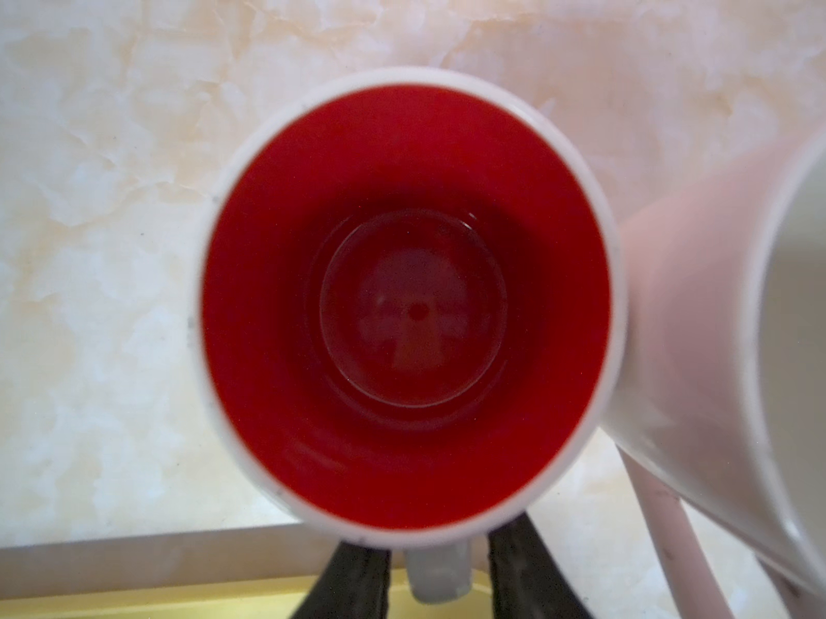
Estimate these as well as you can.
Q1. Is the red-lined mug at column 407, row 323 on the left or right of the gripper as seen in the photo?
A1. Left

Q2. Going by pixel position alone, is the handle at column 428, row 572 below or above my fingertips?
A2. Below

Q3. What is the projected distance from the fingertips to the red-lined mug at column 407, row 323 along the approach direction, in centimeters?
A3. About 5.1 cm

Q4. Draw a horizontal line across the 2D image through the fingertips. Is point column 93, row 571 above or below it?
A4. Below

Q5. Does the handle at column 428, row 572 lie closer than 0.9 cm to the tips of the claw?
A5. No

